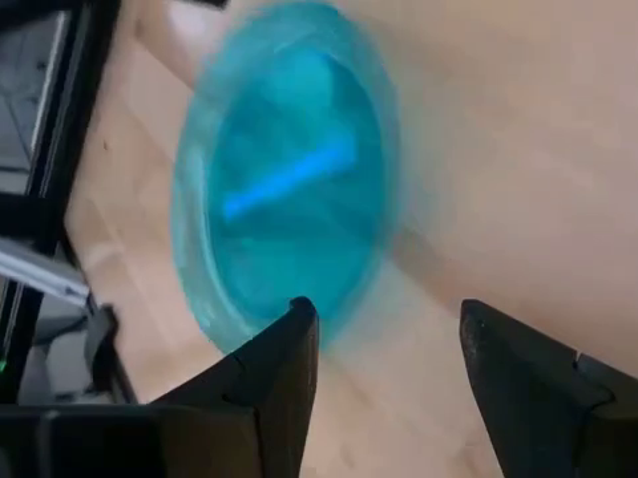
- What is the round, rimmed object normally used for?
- Holding or serving food
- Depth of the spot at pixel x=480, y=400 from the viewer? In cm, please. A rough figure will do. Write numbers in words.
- nine centimetres
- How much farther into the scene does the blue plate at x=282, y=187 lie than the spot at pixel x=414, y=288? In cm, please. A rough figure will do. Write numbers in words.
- five centimetres
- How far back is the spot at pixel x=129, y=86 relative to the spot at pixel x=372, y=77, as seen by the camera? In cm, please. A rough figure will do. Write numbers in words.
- eighteen centimetres
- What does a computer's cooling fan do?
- It moves air over hot parts to keep them from overheating.
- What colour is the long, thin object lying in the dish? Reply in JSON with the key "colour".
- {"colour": "blue"}
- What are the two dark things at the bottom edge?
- Gripper fingers
